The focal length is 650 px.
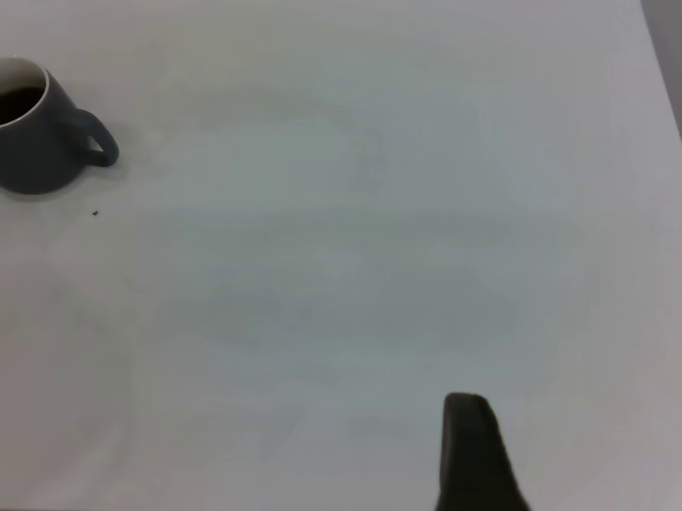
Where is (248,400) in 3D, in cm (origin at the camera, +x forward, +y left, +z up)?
(47.9, 6.4, -10.3)

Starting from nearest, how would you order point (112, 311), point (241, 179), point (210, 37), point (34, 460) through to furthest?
point (34, 460) < point (112, 311) < point (241, 179) < point (210, 37)

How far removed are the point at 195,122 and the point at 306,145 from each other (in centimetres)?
10.7

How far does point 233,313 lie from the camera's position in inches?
20.20

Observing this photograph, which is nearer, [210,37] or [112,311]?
[112,311]

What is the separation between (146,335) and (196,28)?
0.338m

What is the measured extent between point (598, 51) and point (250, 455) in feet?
1.679

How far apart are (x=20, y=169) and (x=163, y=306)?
0.540 ft

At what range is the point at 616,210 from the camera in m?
0.562

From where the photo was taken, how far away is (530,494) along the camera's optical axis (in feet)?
1.467

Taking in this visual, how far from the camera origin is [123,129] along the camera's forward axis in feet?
1.976

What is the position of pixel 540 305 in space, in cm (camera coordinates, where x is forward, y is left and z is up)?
(51.8, -16.3, -3.5)

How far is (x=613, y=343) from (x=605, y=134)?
209 mm

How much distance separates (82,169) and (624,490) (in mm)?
503

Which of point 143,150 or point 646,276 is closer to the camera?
point 646,276

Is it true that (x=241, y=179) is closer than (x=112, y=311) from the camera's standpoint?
No

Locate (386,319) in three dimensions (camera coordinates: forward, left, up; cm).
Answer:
(51.1, -4.0, -4.7)

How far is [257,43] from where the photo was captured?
0.657m

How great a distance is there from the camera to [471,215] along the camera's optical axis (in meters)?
0.559

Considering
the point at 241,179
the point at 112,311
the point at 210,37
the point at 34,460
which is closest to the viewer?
the point at 34,460

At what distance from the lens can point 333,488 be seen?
1.473ft

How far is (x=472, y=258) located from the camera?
0.538 meters

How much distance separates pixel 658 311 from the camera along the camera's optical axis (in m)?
0.516
